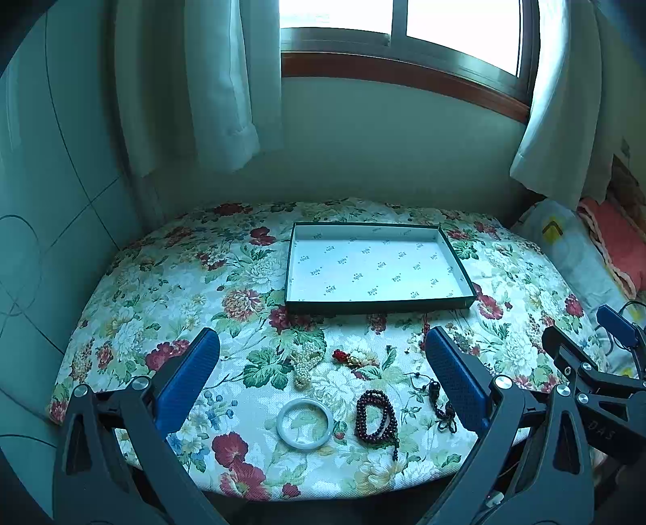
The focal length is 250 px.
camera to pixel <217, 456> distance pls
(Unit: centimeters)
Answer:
Depth: 21.5 centimeters.
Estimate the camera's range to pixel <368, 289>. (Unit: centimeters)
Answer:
It's about 43.3 centimeters away.
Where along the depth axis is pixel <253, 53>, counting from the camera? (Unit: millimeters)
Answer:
About 379 millimeters.
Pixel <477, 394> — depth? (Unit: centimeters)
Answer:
6.6 centimeters.
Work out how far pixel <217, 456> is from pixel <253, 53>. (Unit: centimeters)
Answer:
approx 70.7 centimeters
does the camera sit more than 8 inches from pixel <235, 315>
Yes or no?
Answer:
Yes.
